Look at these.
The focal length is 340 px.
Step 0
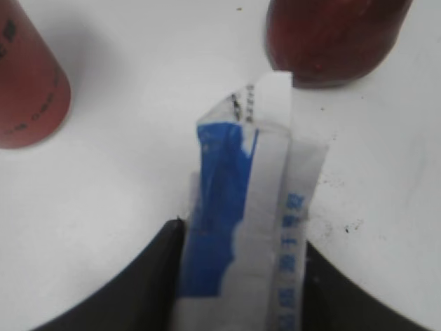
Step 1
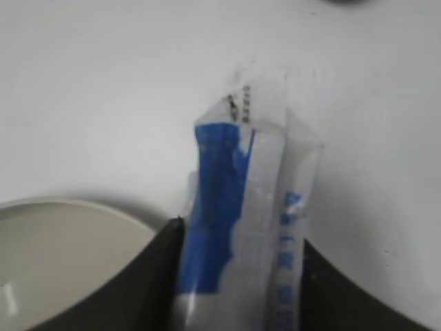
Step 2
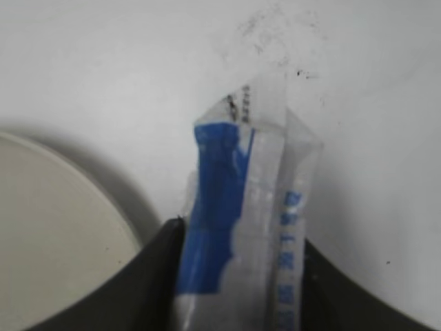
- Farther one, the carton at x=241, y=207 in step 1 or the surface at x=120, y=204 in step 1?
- The surface at x=120, y=204 in step 1.
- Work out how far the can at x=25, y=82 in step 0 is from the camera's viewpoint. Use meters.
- 0.137 metres.
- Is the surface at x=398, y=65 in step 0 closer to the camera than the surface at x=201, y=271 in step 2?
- No.
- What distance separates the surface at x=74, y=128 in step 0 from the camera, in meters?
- 0.180 metres.
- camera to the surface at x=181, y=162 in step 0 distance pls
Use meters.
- 0.186 metres.
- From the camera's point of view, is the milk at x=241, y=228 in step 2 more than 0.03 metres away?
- Yes.
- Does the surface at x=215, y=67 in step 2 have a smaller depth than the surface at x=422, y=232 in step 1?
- Yes.
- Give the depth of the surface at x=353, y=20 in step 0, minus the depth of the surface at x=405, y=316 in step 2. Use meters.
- 0.086 metres.
